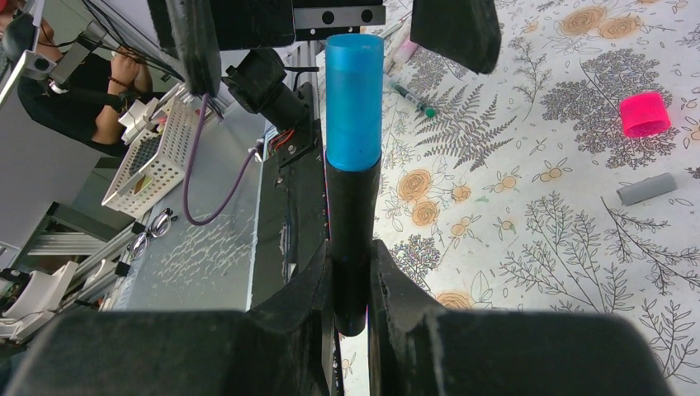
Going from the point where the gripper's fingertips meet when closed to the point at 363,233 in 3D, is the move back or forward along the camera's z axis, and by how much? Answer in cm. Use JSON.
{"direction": "back", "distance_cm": 3.7}

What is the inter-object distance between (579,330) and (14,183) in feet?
8.055

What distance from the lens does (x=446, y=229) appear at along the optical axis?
1.072ft

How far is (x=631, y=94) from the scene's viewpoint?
289mm

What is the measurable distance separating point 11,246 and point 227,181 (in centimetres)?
181.1

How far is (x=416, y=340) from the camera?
0.043 meters

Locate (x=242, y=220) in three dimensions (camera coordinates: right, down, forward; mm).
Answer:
(-173, 29, 554)

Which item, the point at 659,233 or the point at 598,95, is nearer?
the point at 659,233

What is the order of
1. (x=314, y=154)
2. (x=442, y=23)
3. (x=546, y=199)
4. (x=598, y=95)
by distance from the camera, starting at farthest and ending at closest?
1. (x=314, y=154)
2. (x=598, y=95)
3. (x=546, y=199)
4. (x=442, y=23)

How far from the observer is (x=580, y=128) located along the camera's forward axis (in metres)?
0.300

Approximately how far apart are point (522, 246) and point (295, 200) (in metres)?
0.309

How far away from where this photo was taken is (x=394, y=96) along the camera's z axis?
489 mm

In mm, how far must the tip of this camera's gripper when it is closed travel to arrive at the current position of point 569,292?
180

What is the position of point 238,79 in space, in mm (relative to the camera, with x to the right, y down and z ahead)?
(-163, -173, 502)

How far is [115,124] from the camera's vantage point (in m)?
1.357

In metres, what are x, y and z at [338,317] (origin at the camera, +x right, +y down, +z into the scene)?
(-0.005, 0.042, 0.132)

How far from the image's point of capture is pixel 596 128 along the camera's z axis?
0.957 feet

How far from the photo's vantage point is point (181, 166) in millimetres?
801

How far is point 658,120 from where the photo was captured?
0.825 ft

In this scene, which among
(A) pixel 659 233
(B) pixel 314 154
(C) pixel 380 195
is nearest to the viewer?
(A) pixel 659 233

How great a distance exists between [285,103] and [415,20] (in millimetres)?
434

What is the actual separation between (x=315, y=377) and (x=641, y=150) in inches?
11.94

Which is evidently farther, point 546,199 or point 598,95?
point 598,95

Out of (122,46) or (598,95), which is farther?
(122,46)

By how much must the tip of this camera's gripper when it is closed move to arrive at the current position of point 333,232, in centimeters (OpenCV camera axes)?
(-0.5, -0.9, -3.5)

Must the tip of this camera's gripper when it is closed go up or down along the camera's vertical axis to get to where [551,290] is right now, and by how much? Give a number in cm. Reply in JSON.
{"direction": "down", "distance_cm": 4.4}

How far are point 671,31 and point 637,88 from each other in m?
0.062
